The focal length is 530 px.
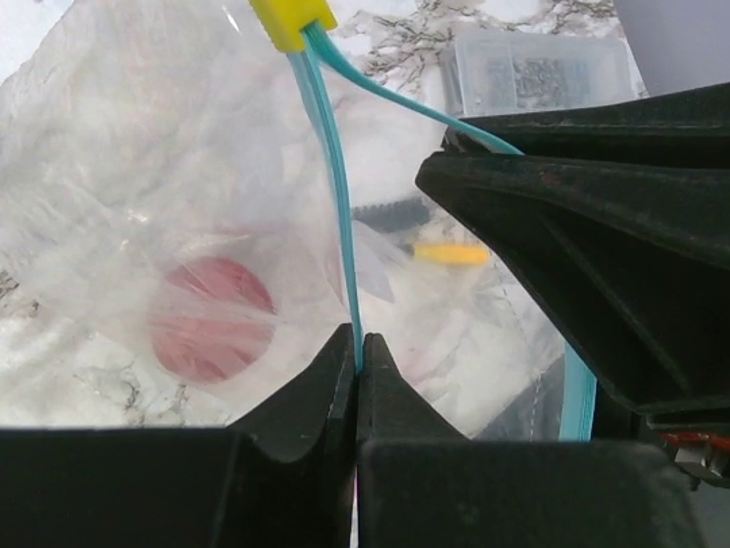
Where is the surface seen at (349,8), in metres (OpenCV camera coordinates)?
(-0.013, -0.217, 0.434)

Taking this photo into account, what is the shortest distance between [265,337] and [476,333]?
0.196m

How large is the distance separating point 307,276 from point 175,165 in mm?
124

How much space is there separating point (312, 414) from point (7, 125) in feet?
1.132

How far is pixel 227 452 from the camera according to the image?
38mm

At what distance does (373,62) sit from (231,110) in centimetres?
13.0

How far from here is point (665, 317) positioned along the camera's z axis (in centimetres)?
10.9

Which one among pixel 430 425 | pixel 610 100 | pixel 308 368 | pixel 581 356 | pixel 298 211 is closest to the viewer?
pixel 430 425

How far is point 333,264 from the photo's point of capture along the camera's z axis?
1.383 ft

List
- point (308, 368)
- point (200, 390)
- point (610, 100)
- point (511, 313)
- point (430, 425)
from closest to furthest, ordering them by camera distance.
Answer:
point (430, 425), point (308, 368), point (200, 390), point (511, 313), point (610, 100)

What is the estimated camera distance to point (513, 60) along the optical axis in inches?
19.22

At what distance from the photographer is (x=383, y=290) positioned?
1.448 ft

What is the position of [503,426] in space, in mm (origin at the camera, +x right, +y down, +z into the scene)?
(131, 144, 494)

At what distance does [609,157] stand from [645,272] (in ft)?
0.082

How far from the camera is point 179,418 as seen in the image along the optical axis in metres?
0.370

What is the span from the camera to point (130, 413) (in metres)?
0.357

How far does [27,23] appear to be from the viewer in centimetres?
33.8

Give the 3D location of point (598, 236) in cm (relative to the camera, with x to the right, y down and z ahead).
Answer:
(4.8, -0.8, 10.8)

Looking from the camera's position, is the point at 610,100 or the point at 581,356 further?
the point at 610,100

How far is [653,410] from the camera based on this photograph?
12.0 cm

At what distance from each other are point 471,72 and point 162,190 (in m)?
0.283

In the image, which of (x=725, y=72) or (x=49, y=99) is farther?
(x=725, y=72)

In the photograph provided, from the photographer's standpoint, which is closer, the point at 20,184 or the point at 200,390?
the point at 20,184
